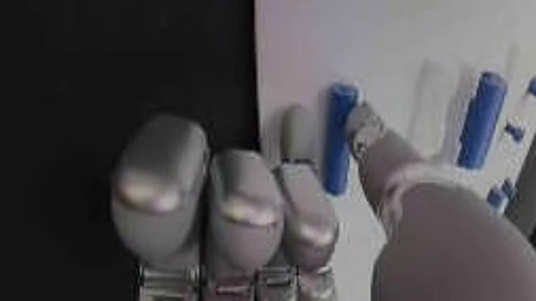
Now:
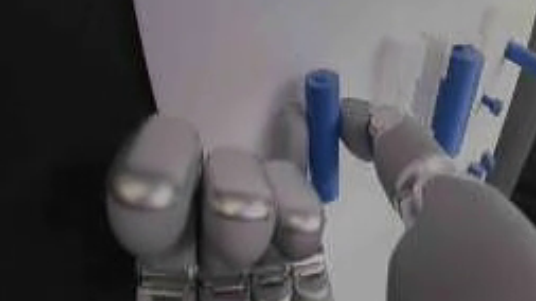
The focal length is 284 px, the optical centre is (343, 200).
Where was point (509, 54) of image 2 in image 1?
[533, 89]
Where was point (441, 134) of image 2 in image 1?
[467, 150]
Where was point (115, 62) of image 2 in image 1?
[228, 37]
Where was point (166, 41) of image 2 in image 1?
[270, 30]
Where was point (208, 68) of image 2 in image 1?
[297, 58]
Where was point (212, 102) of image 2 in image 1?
[296, 85]
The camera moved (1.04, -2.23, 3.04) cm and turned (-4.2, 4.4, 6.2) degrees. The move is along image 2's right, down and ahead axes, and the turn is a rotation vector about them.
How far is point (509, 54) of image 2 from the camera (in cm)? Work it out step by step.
Match in image 1: (533, 89)
Lens distortion: too large to triangulate
Depth ≈ 22.7 cm
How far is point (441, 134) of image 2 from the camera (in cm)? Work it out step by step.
Match in image 1: (467, 150)
Lens distortion: too large to triangulate
Depth ≈ 17.9 cm
